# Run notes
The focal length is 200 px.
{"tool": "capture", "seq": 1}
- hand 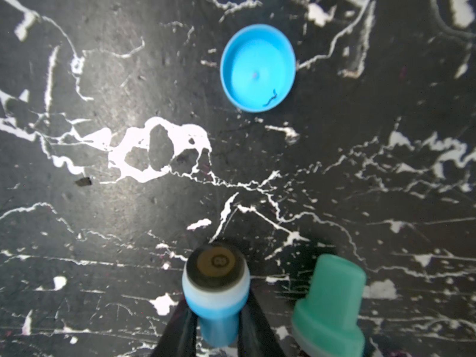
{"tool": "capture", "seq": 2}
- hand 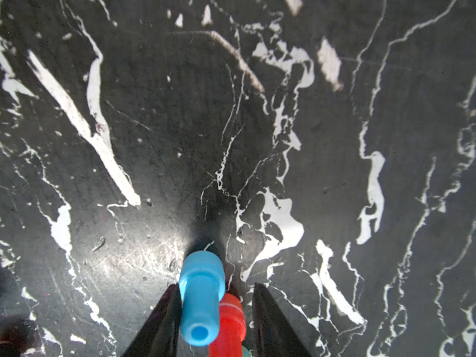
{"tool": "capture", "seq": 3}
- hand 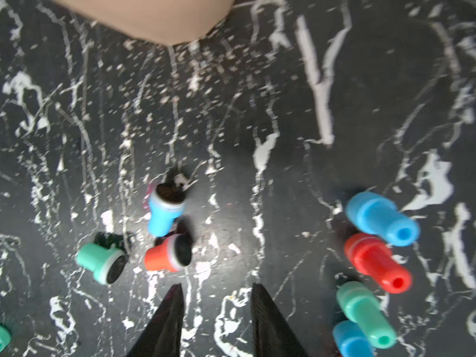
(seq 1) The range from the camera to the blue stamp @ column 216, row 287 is 69 mm.
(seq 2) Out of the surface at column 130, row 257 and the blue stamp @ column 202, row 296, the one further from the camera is the surface at column 130, row 257.
